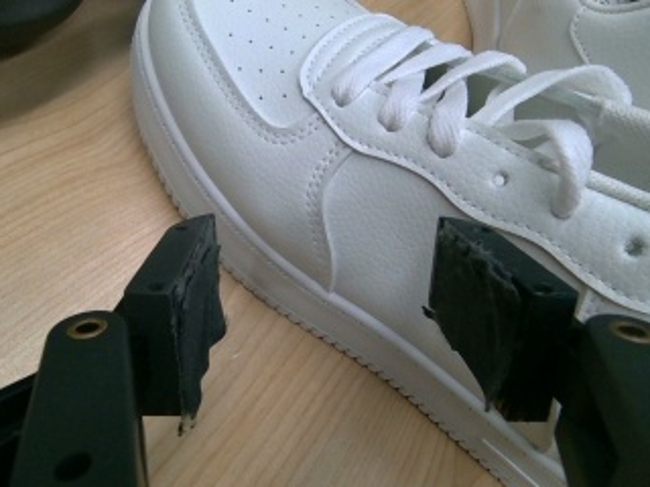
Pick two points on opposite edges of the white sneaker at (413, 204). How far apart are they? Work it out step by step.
Real size ≈ 10.9 cm
Edges: (317, 333), (520, 65)
Size in the image = sqrt((520 - 317)^2 + (333 - 65)^2) = 336 px
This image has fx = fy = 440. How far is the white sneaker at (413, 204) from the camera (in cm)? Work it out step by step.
Distance = focal length * real size / size in the image = 440 * 10.9 / 336 = 14.3 cm
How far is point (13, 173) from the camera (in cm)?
15.9
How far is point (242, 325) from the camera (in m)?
0.162
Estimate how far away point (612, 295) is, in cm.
10.1
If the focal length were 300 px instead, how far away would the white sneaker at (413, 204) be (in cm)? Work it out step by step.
Distance = focal length * real size / size in the image = 300 * 10.9 / 336 = 9.7 cm
